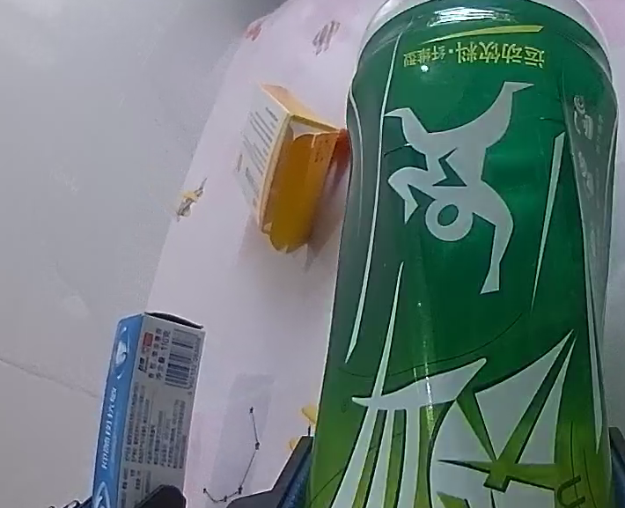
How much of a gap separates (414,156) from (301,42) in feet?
1.593

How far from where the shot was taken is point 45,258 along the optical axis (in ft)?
1.874

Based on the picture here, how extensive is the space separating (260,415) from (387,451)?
0.733ft

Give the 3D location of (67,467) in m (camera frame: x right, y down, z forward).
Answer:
(-0.280, 0.213, 0.514)

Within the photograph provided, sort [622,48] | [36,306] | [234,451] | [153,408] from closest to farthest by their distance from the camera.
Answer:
[622,48]
[153,408]
[234,451]
[36,306]

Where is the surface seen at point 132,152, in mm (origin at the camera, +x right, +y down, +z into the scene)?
(-239, -132, 673)

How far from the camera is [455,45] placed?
0.106 metres

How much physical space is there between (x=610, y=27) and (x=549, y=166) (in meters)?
0.159

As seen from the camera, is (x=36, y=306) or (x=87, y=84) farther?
(x=87, y=84)

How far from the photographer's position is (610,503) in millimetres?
78

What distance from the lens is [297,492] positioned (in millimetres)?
98

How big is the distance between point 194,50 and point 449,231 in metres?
0.772

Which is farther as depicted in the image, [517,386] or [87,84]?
[87,84]

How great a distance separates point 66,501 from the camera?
0.500m

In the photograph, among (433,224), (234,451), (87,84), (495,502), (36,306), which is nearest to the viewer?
(495,502)

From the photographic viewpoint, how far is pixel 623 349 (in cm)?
13.9

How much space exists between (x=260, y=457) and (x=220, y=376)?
0.089 metres

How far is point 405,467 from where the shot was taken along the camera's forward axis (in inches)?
3.16

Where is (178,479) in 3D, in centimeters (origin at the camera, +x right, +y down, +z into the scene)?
(-7.2, 10.7, 24.8)

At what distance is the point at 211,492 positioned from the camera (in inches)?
12.20

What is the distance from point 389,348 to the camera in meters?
0.092

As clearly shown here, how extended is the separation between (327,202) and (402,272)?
0.238 m
